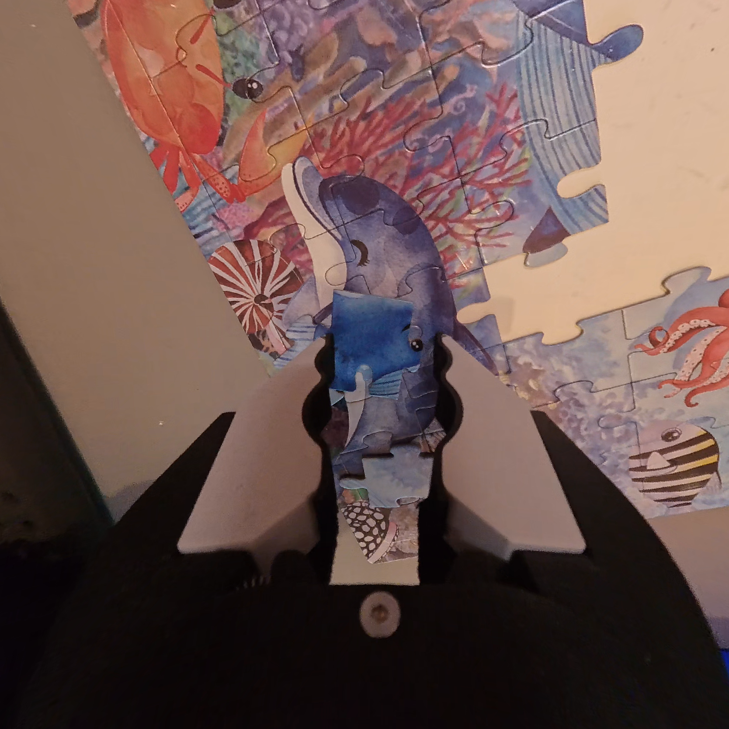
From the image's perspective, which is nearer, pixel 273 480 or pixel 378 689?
pixel 378 689

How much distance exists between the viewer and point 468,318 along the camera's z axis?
0.150 metres

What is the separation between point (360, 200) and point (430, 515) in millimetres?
163

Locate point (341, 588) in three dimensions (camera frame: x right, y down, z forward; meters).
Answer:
(-0.003, 0.033, 0.052)

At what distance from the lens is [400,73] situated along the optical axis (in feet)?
0.397

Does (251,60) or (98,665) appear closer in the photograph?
(98,665)

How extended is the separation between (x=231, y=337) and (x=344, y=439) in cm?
7.5

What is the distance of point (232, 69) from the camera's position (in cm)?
12.9

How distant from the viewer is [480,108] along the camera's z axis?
0.396 ft

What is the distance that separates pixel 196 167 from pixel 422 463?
0.164m

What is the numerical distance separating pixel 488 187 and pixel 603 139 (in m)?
0.040

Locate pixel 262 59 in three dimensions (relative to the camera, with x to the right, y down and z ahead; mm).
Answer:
(-34, -105, 126)

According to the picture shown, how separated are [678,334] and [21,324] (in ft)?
0.995

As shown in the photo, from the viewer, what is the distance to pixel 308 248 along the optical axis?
14.9cm

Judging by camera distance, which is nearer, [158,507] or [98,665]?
[98,665]

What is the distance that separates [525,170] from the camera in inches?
4.93

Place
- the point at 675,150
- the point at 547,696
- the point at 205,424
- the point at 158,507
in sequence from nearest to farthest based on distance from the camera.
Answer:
the point at 547,696 < the point at 158,507 < the point at 675,150 < the point at 205,424

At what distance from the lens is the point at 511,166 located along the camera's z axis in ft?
0.412

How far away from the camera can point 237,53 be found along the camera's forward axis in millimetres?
127

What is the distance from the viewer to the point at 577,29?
0.357 ft

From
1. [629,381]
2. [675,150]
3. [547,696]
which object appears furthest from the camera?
[629,381]

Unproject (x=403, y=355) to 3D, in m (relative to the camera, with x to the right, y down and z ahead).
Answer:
(0.018, -0.003, 0.156)

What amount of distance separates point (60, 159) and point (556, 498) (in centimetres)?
21.1
